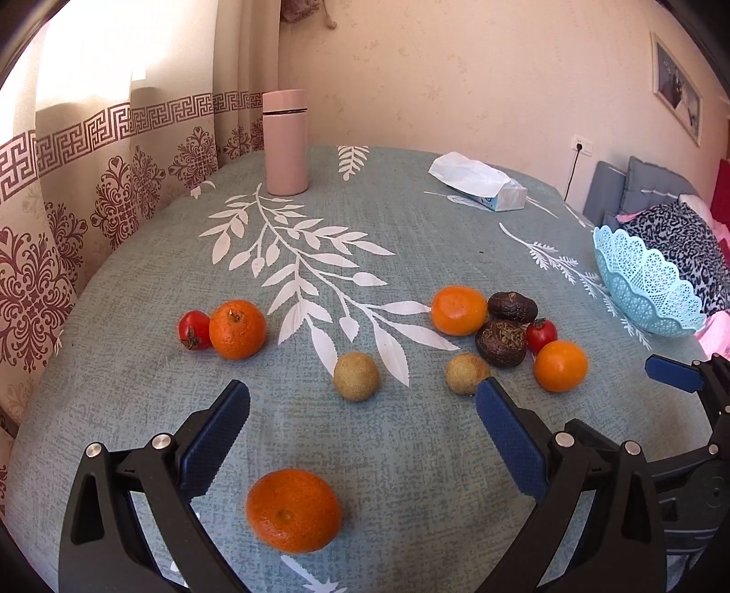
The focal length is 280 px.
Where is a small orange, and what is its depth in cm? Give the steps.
Position in the image: (457, 307)
Edge pixels: (459, 285), (459, 335)
Size in the image = 335 - 285 = 50 px
Actual size: about 3.6 cm
Depth = focal length * actual size / size in the image = 280 * 3.6 / 50 = 20.2 cm
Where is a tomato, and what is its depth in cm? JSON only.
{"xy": [194, 324], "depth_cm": 15.9}
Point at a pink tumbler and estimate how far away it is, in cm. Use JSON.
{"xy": [285, 107], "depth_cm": 29.9}
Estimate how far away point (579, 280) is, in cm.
27.4
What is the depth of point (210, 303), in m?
0.204
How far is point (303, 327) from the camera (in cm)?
19.7
